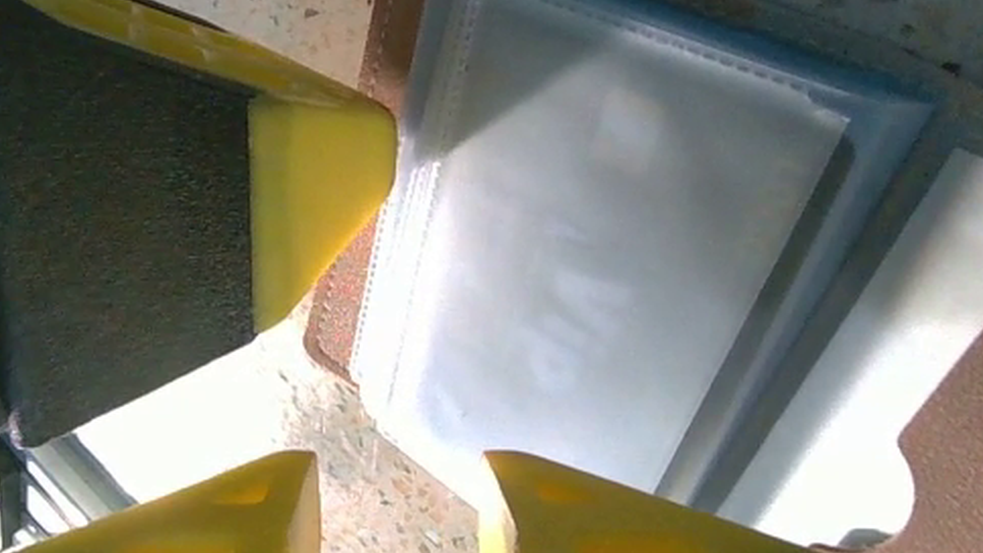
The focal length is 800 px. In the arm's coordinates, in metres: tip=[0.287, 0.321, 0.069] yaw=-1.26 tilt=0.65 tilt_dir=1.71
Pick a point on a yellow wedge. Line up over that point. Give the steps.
Yellow wedge: at (313, 175)
Going straight down, the gripper lands at: (564, 335)
Gap right in the image: about -0.027 m
Gap up in the image: about 0.028 m
Image right, in the arm's axes = (cos(yaw), sin(yaw)) = (cos(-1.26), sin(-1.26)) = (0.306, -0.952)
Image up, in the arm's axes = (-sin(yaw), cos(yaw)) = (0.952, 0.306)
Move = gap right * image right + gap up * image up = -0.027 * (0.306, -0.952) + 0.028 * (0.952, 0.306) = (0.018, 0.034) m
Target = tip + move = (0.287, 0.321) + (0.018, 0.034) = (0.305, 0.355) m
Length of the move = sqrt(0.018^2 + 0.034^2) = 0.038 m
Lined up already (within 0.02 m)? 0.038 >= 0.02, so no
